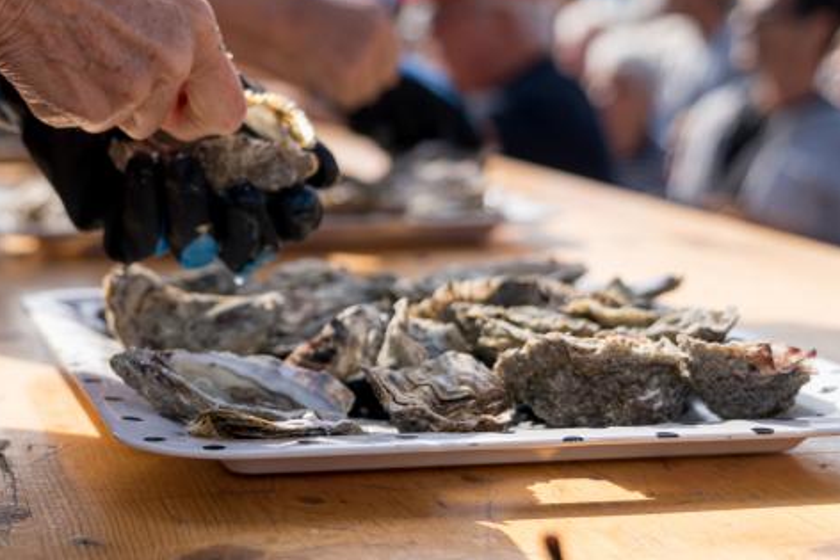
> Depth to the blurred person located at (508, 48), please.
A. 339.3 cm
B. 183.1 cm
A.
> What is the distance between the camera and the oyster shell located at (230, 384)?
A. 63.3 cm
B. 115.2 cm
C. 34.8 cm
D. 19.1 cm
B.
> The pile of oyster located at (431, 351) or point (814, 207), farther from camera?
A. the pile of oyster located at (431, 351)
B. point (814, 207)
B.
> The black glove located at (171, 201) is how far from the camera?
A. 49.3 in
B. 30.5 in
A.
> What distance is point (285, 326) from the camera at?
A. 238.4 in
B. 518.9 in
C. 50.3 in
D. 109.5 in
C.
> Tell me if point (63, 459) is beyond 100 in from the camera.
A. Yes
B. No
B.
